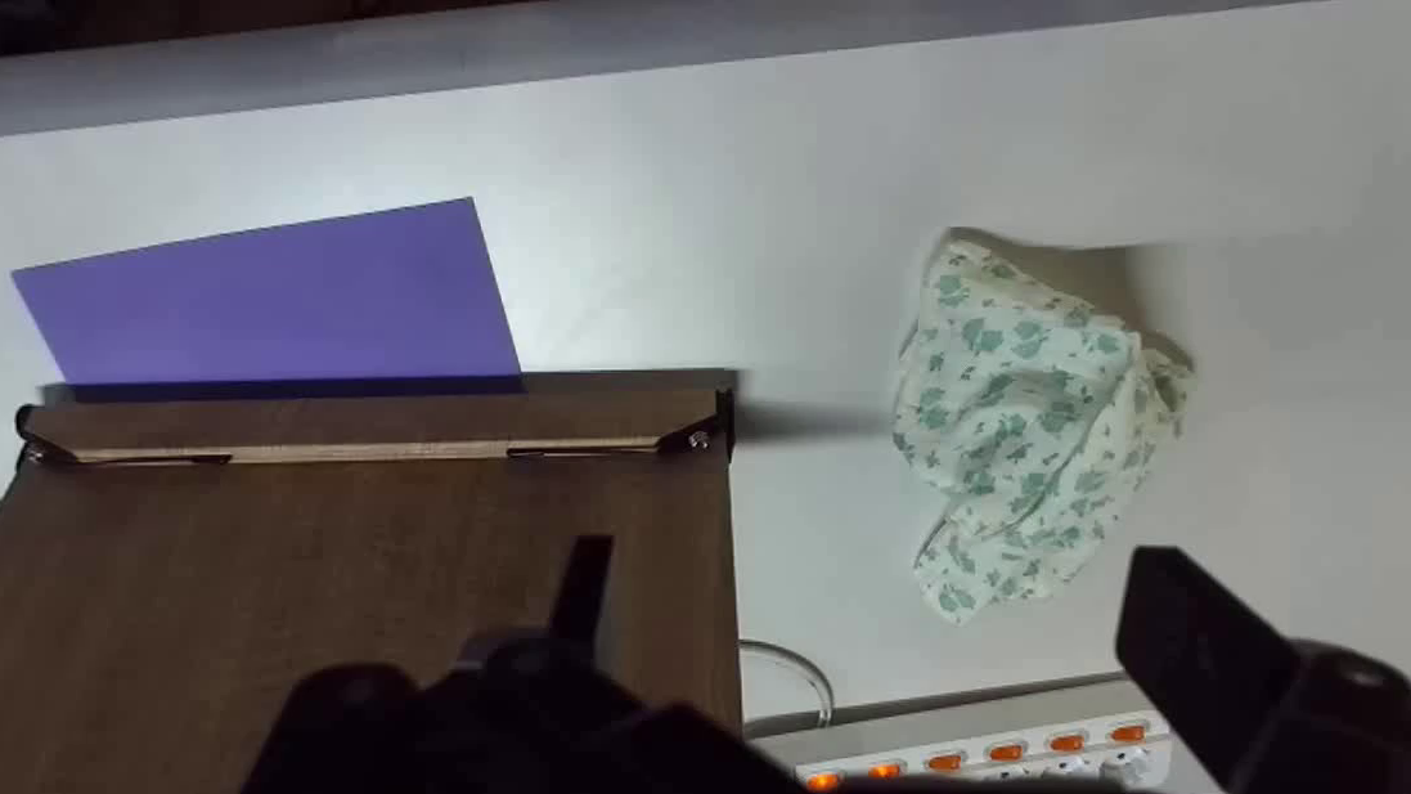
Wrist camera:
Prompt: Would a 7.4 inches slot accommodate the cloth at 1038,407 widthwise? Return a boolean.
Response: true

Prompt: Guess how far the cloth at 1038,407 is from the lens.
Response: Estimated at 51.6 centimetres.

